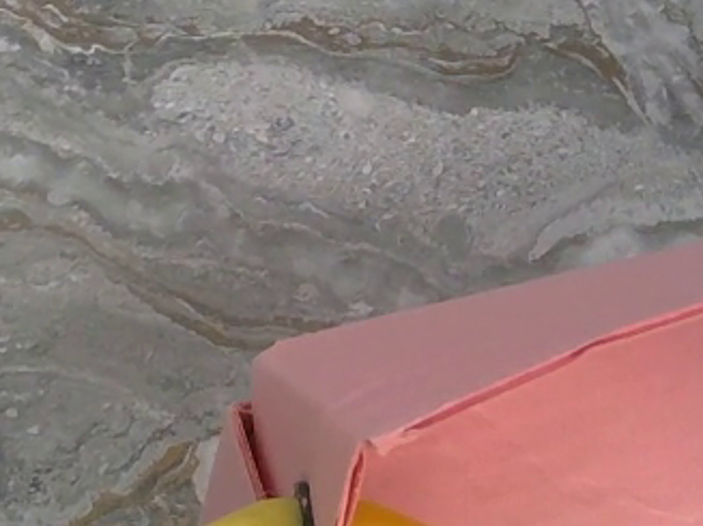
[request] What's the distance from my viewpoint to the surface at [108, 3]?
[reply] About 0.273 m from the camera.
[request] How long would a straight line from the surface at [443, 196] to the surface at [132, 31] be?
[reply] Roughly 0.114 m.
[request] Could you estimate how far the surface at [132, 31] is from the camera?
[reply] Maybe 0.269 m.
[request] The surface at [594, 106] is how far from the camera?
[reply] That's 0.293 m.
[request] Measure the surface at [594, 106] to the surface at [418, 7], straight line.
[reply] The distance is about 0.071 m.
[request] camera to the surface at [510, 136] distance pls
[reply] I'd say 0.278 m.
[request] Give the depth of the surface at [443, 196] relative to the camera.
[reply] The camera is 0.259 m from the surface at [443, 196].
